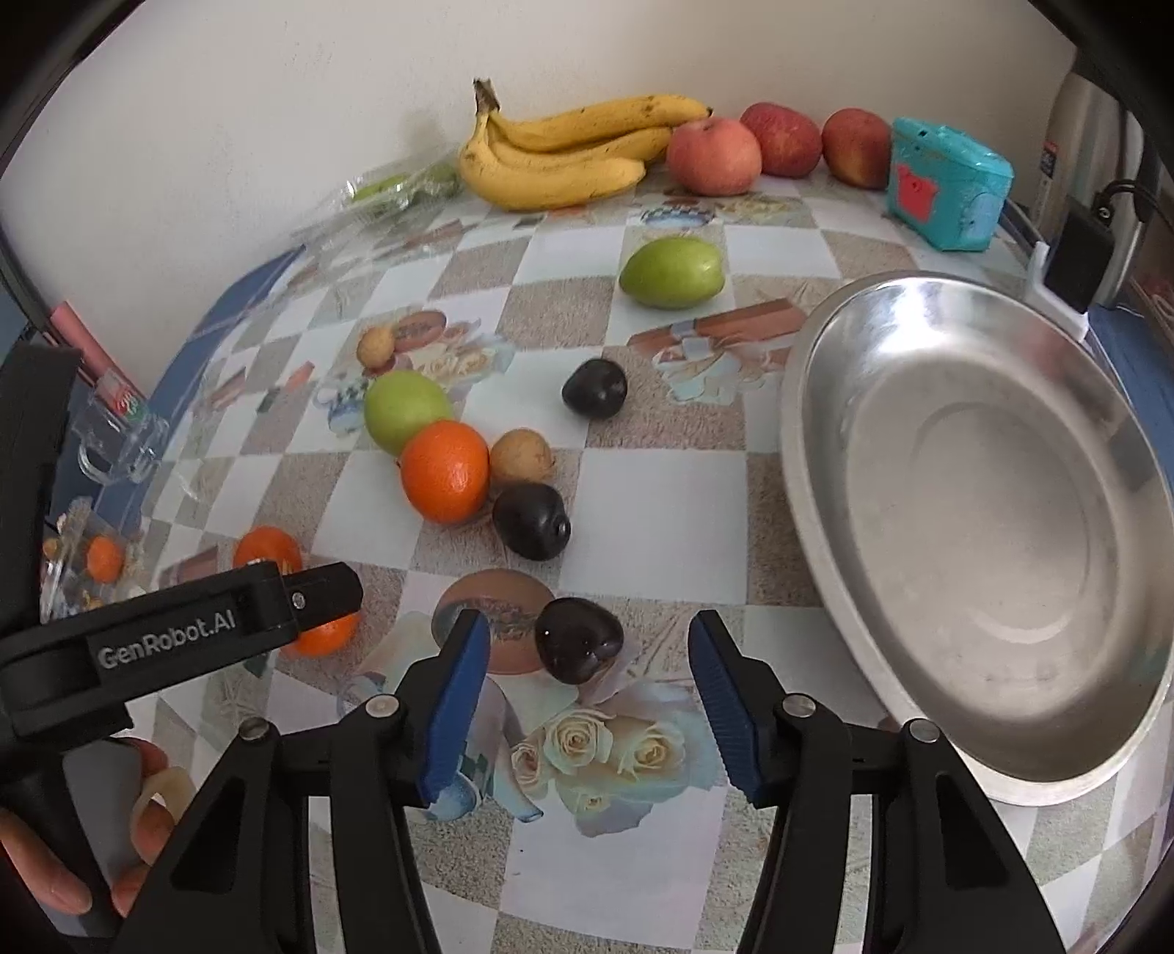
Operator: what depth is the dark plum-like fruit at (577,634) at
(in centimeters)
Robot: Roughly 12.9cm.
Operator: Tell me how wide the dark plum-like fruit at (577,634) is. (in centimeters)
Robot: Roughly 2.5cm.
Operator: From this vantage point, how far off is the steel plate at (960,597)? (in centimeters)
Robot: Roughly 11.9cm.
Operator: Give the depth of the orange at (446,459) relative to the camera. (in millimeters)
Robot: Roughly 155mm.
